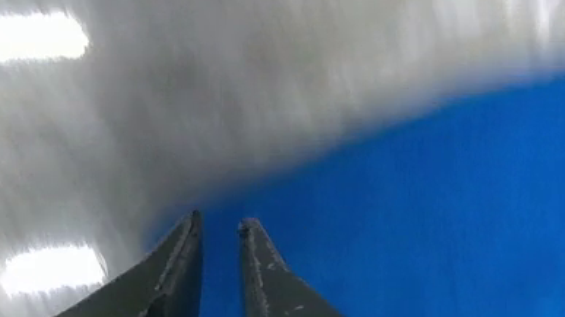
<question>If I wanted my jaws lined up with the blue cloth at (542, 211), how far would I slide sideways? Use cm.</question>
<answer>right by 12.4</answer>
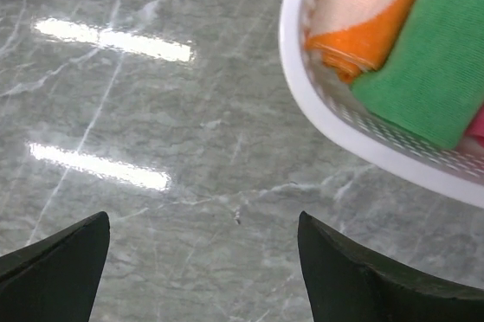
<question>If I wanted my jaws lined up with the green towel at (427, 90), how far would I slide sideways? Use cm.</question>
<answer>right by 12.9</answer>
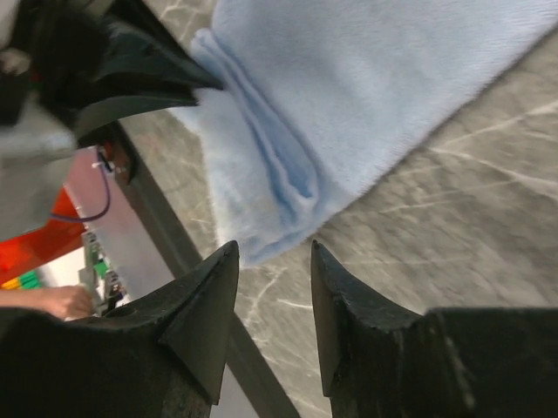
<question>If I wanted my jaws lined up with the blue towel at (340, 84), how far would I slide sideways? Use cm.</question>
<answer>right by 3.6</answer>
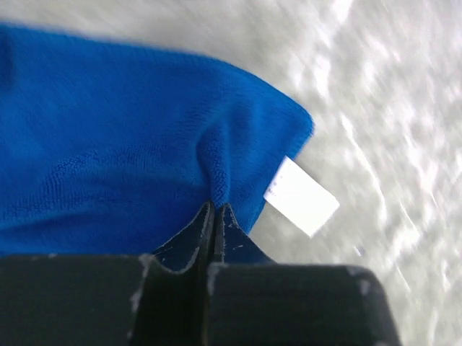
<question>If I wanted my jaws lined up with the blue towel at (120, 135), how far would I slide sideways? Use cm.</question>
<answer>left by 4.4</answer>
